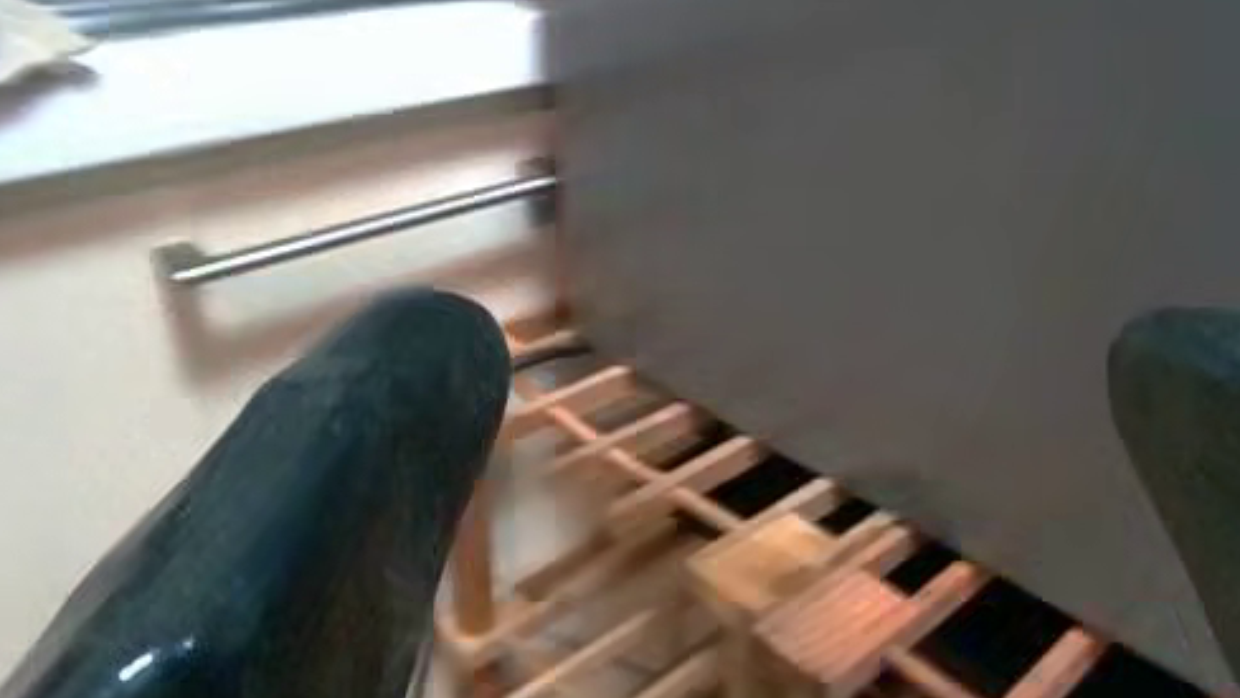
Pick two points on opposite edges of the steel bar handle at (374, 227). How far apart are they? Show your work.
Physical size ≈ 19.2 cm
Edge pixels: (159, 269), (555, 192)
Size in the image = √((555 - 159)² + (269 - 192)²) = 403 px
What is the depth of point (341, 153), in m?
0.488
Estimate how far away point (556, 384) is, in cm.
56.0
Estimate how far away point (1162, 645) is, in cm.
36.0
